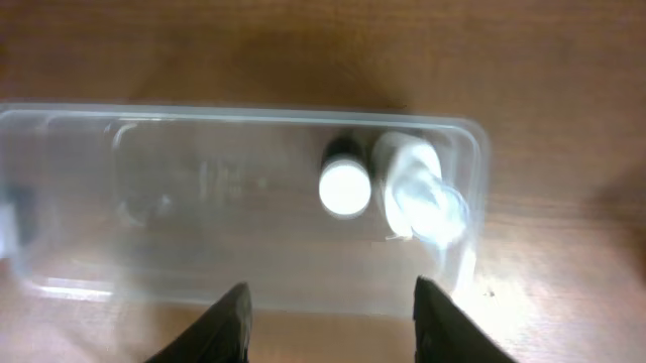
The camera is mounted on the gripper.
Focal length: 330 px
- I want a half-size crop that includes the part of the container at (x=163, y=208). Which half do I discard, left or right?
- Right
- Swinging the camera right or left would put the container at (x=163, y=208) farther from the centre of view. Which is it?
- Right
